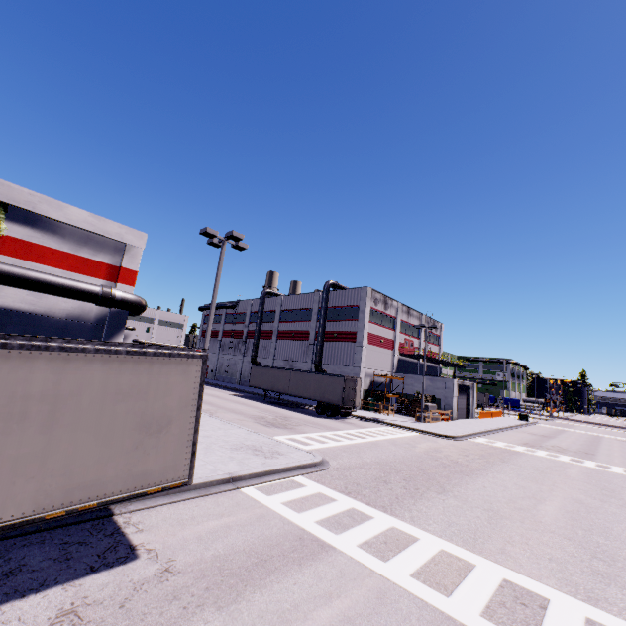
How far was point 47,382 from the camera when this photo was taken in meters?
5.03

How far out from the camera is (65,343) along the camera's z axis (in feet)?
17.2

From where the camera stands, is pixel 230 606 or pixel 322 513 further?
pixel 322 513

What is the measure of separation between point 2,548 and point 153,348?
483cm

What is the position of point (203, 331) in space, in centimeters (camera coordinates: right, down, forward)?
(-2267, 392, 6562)

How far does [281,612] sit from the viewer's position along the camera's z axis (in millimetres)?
5387

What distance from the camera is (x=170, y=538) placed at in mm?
7157

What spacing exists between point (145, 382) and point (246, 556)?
14.3ft

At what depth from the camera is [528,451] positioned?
2456cm

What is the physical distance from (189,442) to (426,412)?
1182 inches

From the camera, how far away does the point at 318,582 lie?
20.5 ft

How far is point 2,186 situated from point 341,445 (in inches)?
856

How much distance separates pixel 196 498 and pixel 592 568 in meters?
10.7

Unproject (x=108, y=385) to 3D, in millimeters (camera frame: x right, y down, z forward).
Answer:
(-3649, 1310, 5643)

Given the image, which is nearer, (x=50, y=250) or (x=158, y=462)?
(x=158, y=462)

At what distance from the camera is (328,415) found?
98.2 ft

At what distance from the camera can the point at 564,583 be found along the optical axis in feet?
23.9

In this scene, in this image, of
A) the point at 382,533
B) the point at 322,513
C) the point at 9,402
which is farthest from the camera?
the point at 322,513

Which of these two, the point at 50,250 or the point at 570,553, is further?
the point at 50,250

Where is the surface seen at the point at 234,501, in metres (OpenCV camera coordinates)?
(-2.34, 5.64, 9.43)

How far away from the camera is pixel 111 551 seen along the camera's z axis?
21.2ft

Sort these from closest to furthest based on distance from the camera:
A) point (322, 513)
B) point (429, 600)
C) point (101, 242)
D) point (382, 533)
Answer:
1. point (429, 600)
2. point (382, 533)
3. point (322, 513)
4. point (101, 242)

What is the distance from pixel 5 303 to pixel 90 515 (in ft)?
43.2
